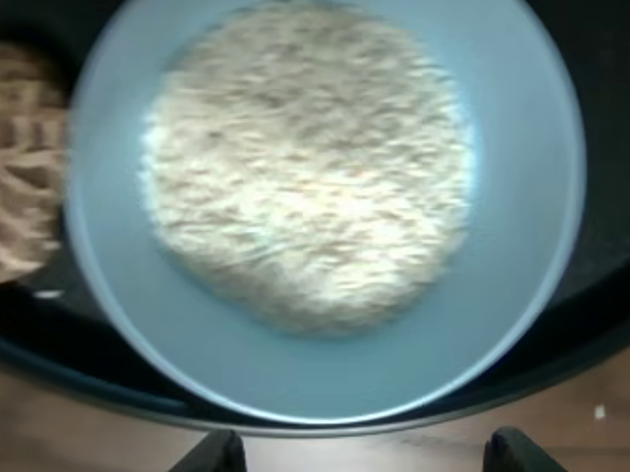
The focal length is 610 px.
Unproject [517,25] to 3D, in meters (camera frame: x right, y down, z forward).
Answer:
(0.047, -0.049, 0.136)

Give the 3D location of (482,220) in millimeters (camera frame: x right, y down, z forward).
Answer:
(49, -5, 173)

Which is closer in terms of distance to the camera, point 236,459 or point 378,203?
point 236,459

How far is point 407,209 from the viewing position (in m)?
0.178

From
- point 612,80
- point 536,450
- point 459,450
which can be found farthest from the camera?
point 459,450

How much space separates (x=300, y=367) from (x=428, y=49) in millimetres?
97

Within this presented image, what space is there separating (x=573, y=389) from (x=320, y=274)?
0.111 meters

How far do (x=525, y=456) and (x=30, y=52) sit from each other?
0.153m

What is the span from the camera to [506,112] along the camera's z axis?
158 mm

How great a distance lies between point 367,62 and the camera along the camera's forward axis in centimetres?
17.1

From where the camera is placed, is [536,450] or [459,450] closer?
[536,450]

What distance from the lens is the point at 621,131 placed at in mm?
186

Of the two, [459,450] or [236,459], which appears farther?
[459,450]

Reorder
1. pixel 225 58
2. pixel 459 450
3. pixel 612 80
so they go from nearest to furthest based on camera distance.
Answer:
pixel 225 58 → pixel 612 80 → pixel 459 450

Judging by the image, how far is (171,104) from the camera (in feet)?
0.529

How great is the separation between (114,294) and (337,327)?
65 millimetres

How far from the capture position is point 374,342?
17.6 centimetres

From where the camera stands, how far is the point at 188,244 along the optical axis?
0.172 metres

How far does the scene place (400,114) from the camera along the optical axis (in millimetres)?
173

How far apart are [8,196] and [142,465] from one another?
0.105 meters

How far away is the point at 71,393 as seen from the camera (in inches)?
7.40

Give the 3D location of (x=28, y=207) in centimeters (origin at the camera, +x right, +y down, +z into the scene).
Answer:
(-7.3, -0.7, 16.1)

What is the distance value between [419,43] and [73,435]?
16.8cm
